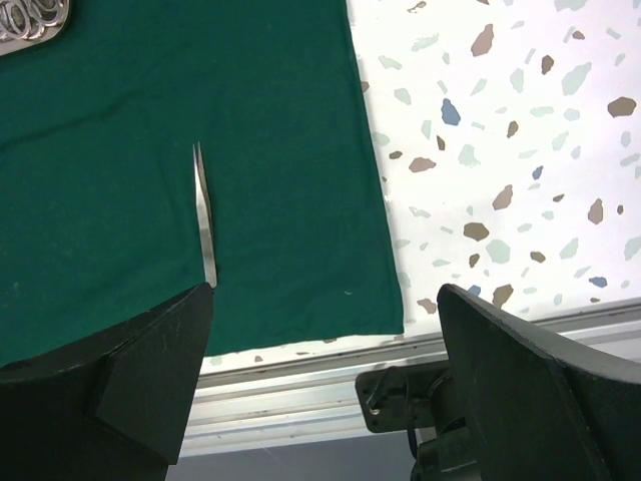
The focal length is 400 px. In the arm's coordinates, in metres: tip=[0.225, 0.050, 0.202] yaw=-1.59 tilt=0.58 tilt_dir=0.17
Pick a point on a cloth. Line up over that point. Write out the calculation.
Cloth: at (107, 104)
Going straight down, the gripper lands at: (355, 199)
Gap right in the picture ~ -0.206 m
Gap up in the picture ~ 0.077 m
Picture right, in the arm's axes = (cos(yaw), sin(yaw)) = (cos(-1.59), sin(-1.59)) = (-0.019, -1.000)
Picture up, in the arm's axes = (-sin(yaw), cos(yaw)) = (1.000, -0.019)
Move = gap right * picture right + gap up * picture up = -0.206 * (-0.019, -1.000) + 0.077 * (1.000, -0.019) = (0.081, 0.205) m
New position = tip + move = (0.225, 0.050) + (0.081, 0.205) = (0.306, 0.255) m
Length of the move = sqrt(0.081**2 + 0.205**2) = 0.220 m
Already lined up (within 0.02 m)? 0.220 >= 0.02, so no
